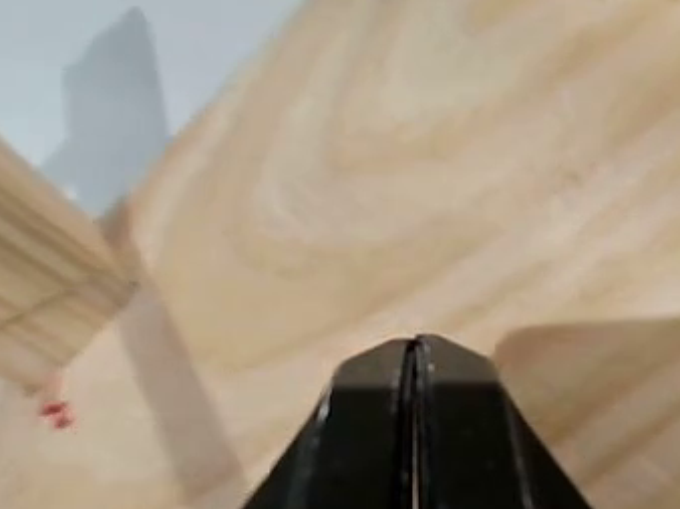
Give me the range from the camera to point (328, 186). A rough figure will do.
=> 15 centimetres
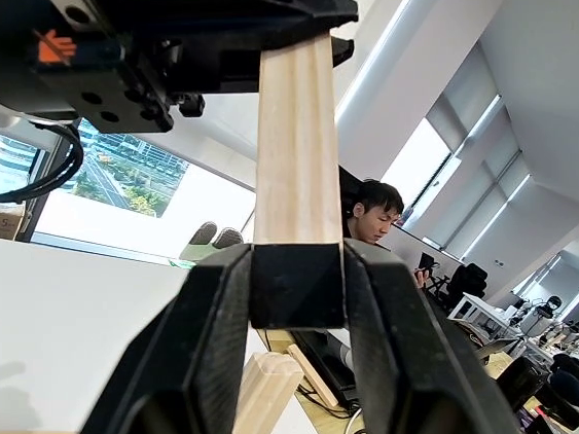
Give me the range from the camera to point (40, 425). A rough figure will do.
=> 30 centimetres
